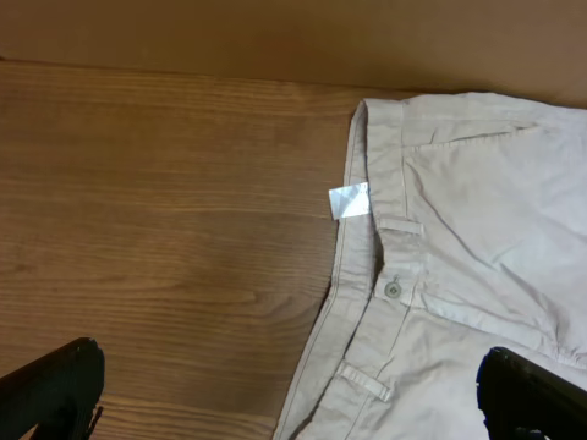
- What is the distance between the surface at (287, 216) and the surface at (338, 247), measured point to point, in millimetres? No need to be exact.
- 65 mm.
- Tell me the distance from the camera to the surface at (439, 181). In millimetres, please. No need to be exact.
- 451 mm.
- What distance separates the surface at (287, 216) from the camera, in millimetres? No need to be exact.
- 447 mm.
